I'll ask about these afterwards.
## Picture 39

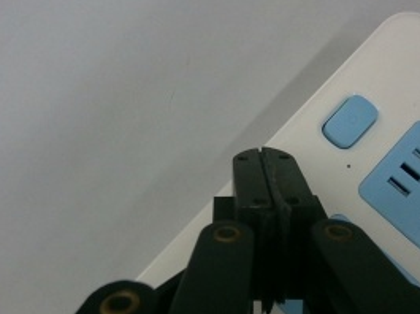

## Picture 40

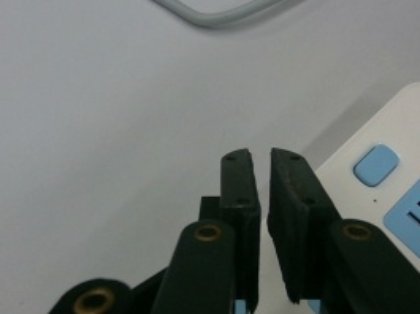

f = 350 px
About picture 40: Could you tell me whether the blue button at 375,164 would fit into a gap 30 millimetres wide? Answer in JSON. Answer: {"estimate": true}
